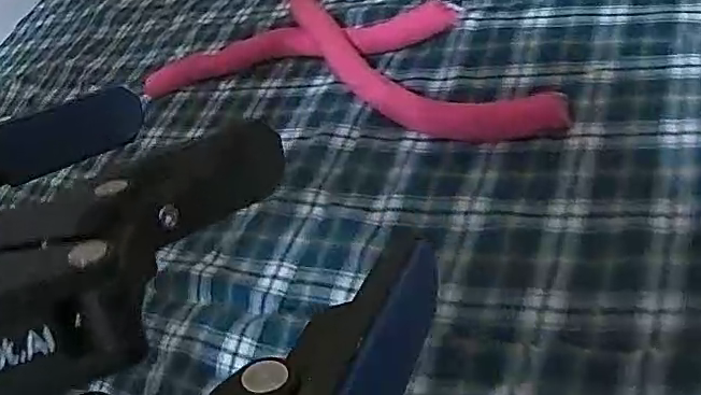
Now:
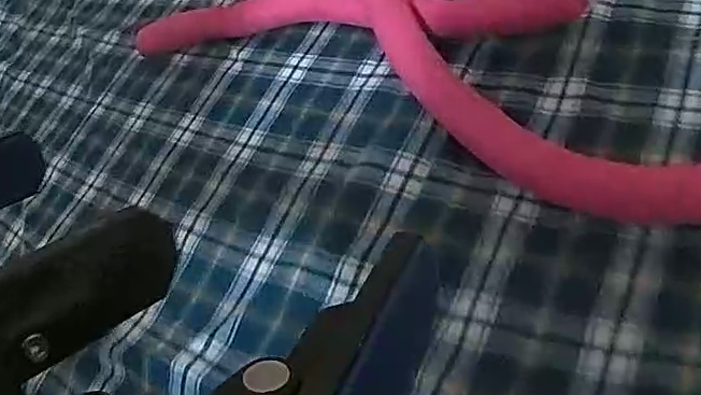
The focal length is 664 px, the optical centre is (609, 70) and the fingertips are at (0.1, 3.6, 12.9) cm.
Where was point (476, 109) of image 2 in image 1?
[393, 92]
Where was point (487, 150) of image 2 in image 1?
[396, 112]
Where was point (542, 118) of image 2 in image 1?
[432, 94]
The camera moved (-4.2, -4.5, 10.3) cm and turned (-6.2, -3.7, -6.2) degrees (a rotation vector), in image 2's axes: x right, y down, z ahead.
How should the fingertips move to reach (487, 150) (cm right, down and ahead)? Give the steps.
Match in image 1: (396, 112)
Lens distortion: small
Corrected for the turn = (396, 112) rotated by (6.2, 3.7, 6.2) degrees = (443, 20)
Shift in y = 20 - 150 = -130 px
Pixels from centre = 20 - 70 = -50 px
Depth = (focal length × move down - pixels from centre × move ahead) / shift = (664 × (-4.5) - (-50) × 10.3) / (-130) = (-2988 - (-515)) / (-130) = -2473 / (-130) = 19.0 cm
Right of the camera = (x - centre x) × depth / focal length = (487 - 609) × 19.0 / 664 = -3.5 cm
Down from the camera = (y - centre y) × depth / focal length = (150 - 70) × 19.0 / 664 = 2.3 cm
Offset = (right, down, depth) - fingertips = (-3.5, 2.3, 19.0) - (0.1, 3.6, 12.9) = (-3.6, -1.3, 6.1) cm
Would closing now pinch that exact spot? no
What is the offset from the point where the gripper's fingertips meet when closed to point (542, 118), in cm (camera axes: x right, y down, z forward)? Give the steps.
Match in image 1: (432, 94)
Lens distortion: small
Corrected for the turn = (432, 94) rotated by (6.2, 3.7, 6.2) degrees = (479, 6)
Shift in y = 6 - 118 = -112 px
Pixels from centre = 6 - 70 = -64 px
Depth = (focal length × move down - pixels from centre × move ahead) / shift = (664 × (-4.5) - (-64) × 10.3) / (-112) = (-2988 - (-659.2)) / (-112) = -2328.8 / (-112) = 20.8 cm
Right of the camera = (x - centre x) × depth / focal length = (542 - 609) × 20.8 / 664 = -2.1 cm
Down from the camera = (y - centre y) × depth / focal length = (118 - 70) × 20.8 / 664 = 1.5 cm
Offset = (right, down, depth) - fingertips = (-2.1, 1.5, 20.8) - (0.1, 3.6, 12.9) = (-2.2, -2.1, 7.9) cm
Would closing now pinch that exact spot? no
